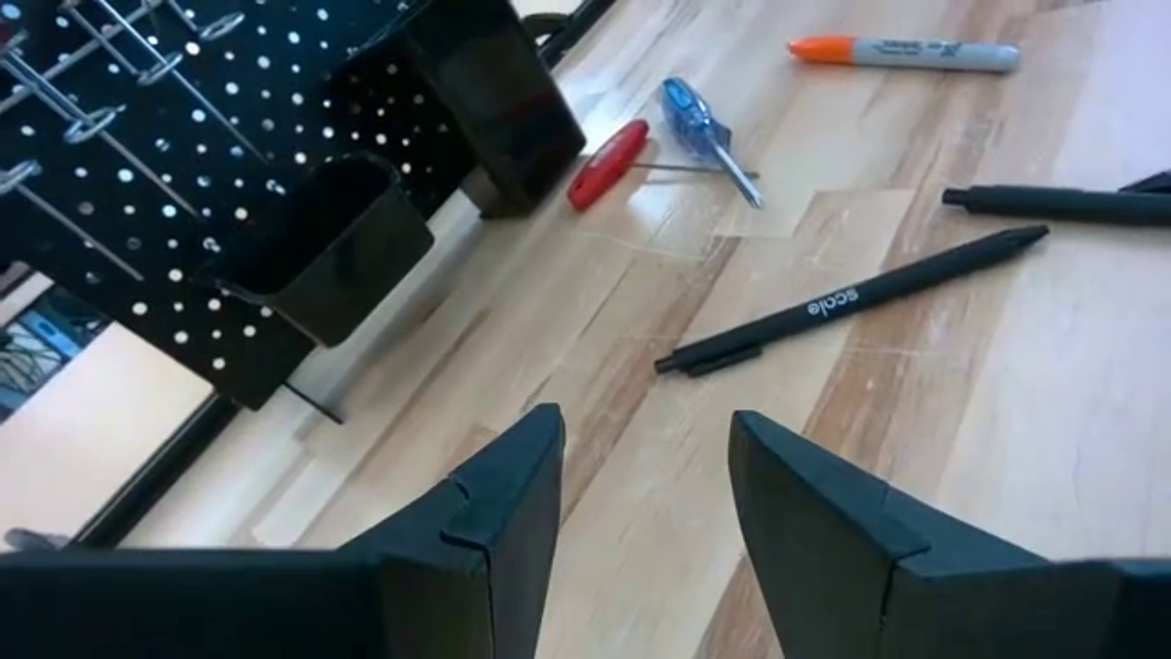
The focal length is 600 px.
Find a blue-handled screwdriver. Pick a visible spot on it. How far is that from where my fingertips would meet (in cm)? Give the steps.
Where the fingertips would meet: pixel (646, 438), depth ≈ 11.0 cm
Blue-handled screwdriver: pixel (694, 114), depth ≈ 34.8 cm
Ahead = object depth − fingertip depth = 34.8 − 11.0 = 23.8 cm
Right of the fingertips ≈ 5.0 cm
Down from the fingertips ≈ -14.8 cm
Straight-line distance = √(ahead² + right² + down²) = √(23.8² + 5.0² + (-14.8)²) = 28.5 cm
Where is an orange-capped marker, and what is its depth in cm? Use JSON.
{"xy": [906, 54], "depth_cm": 30.2}
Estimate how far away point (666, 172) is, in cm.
35.9
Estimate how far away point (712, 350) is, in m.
0.239
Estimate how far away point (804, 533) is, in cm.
7.4
